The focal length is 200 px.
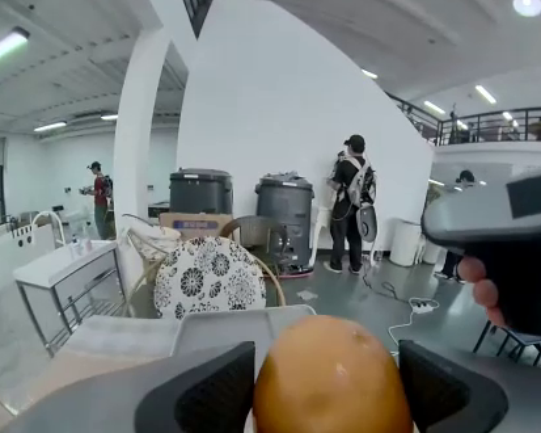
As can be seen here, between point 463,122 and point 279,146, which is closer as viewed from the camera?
point 279,146

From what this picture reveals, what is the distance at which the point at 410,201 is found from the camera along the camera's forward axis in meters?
2.896

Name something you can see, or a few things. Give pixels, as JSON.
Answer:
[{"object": "food", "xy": [325, 429]}]

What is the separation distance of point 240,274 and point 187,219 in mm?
1164

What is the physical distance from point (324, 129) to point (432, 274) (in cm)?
264.7

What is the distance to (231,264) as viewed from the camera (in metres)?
0.717

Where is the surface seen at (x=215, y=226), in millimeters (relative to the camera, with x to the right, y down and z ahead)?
(-467, 77, 1718)

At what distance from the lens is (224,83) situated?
93.75 inches

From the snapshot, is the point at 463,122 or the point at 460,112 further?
the point at 460,112

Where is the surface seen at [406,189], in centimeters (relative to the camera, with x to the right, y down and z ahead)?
(225.3, -53.9, 285.0)

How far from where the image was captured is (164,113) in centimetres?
443.5

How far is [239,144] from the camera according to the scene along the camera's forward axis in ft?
8.251

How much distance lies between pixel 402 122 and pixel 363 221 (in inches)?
80.94

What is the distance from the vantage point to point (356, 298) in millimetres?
1646

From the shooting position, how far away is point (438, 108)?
5715mm

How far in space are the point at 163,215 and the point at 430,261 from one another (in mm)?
3822

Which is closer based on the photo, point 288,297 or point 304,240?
point 288,297

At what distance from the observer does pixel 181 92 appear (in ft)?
11.613
